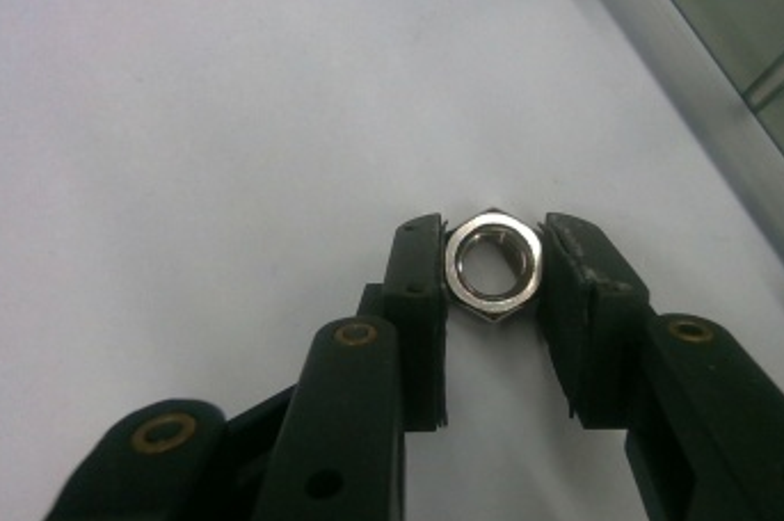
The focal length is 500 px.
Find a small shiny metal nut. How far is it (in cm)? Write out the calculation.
Location: (494, 229)
Opposite edges: (450, 236), (534, 291)
Apparent span = sqrt((534 - 450)^2 + (291 - 236)^2) = 100 px
True span: about 1.9 cm
Depth = focal length * true span / apparent span = 500 * 1.9 / 100 = 9.5 cm
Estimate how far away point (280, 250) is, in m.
0.115
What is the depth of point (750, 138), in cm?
11.1
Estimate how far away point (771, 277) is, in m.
0.108
